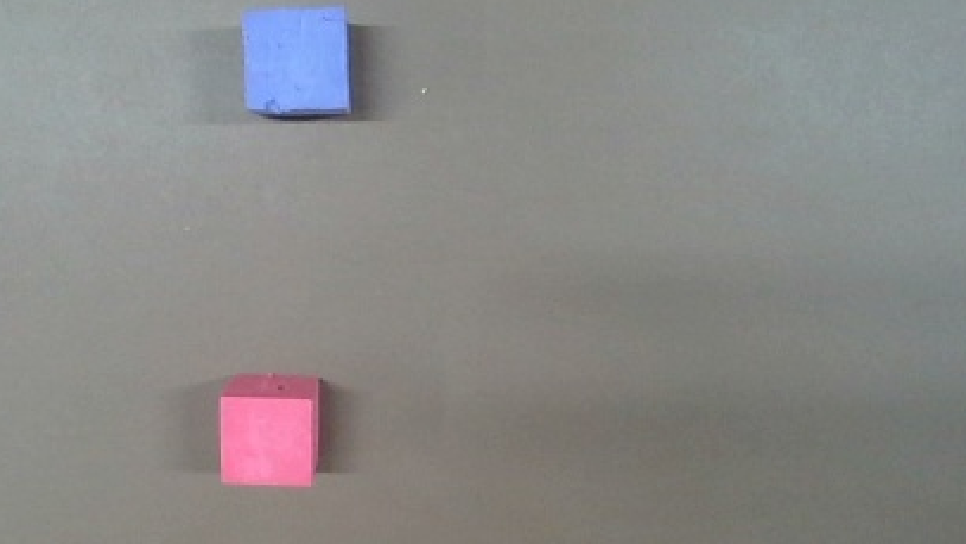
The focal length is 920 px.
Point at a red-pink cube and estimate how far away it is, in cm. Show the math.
Position in the image: (267, 407)
Edges: (221, 431), (316, 431)
Apparent size = 316 - 221 = 95 px
Actual size ≈ 6.2 cm
Depth = focal length × actual size / apparent size = 920 × 6.2 / 95 = 60.0 cm
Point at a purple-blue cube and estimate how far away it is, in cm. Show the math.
Position in the image: (293, 48)
Edges: (294, 10), (298, 115)
Apparent size = √((298 - 294)² + (115 - 10)²) = 105 px
Actual size ≈ 6.0 cm
Depth = focal length × actual size / apparent size = 920 × 6.0 / 105 = 52.6 cm
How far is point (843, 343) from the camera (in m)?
0.64
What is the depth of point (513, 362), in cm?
64.2
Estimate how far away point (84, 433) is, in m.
0.66
